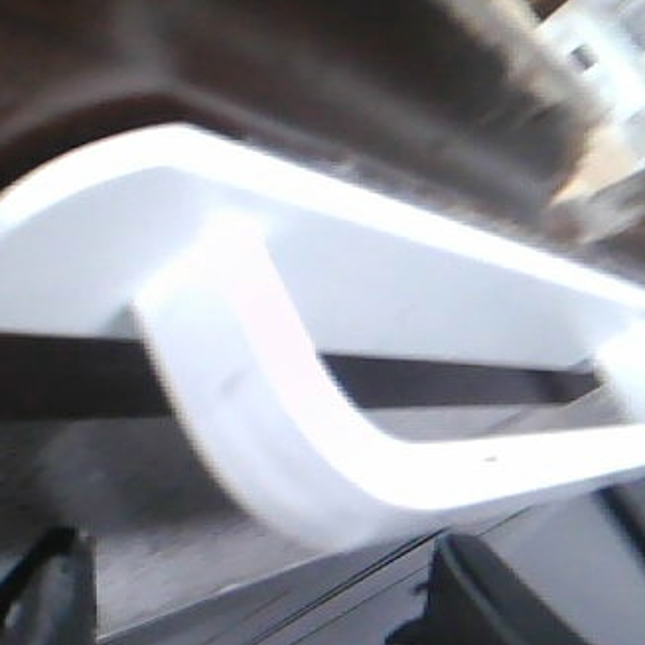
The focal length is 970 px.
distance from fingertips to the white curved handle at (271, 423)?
The white curved handle at (271, 423) is 33 mm away.
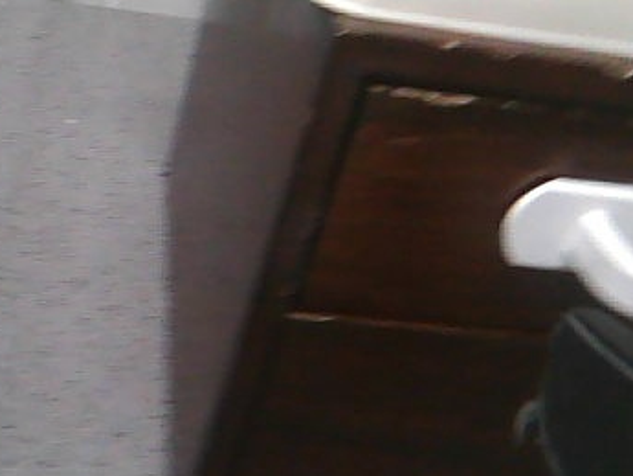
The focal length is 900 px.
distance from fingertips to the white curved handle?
The white curved handle is 185 mm away.
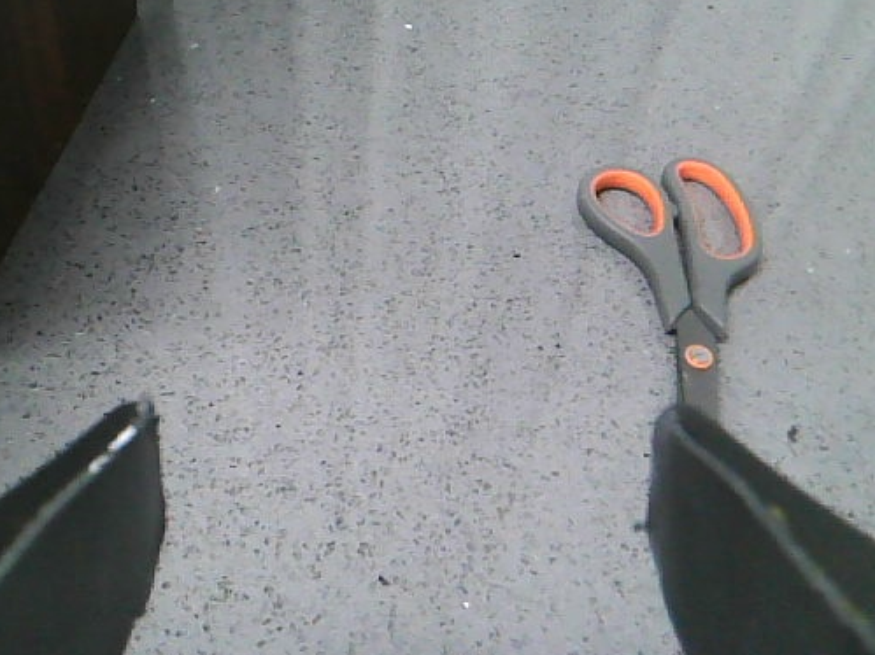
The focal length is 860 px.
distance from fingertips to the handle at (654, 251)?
The handle at (654, 251) is 268 mm away.
